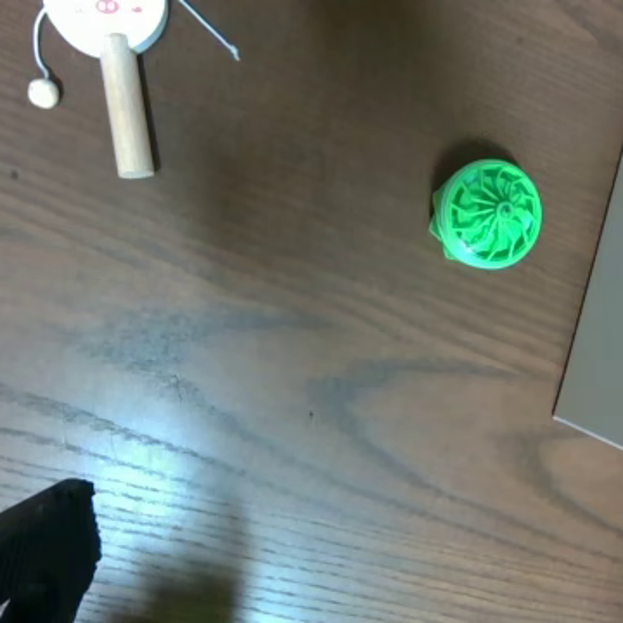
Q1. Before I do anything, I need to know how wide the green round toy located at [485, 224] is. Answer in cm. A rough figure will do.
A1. About 5 centimetres

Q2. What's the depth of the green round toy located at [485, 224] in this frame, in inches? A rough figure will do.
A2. About 10 inches

